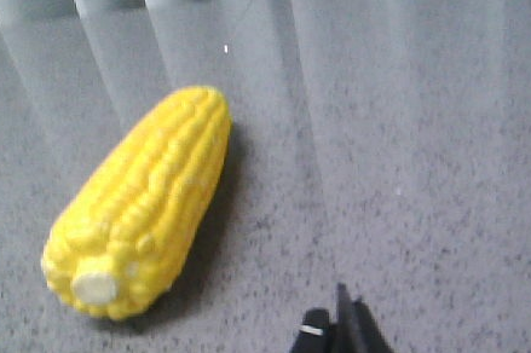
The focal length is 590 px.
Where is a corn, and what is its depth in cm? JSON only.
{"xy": [116, 250], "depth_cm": 20.9}
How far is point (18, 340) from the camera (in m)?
0.233
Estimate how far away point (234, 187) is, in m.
0.313
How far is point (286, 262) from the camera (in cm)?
25.2
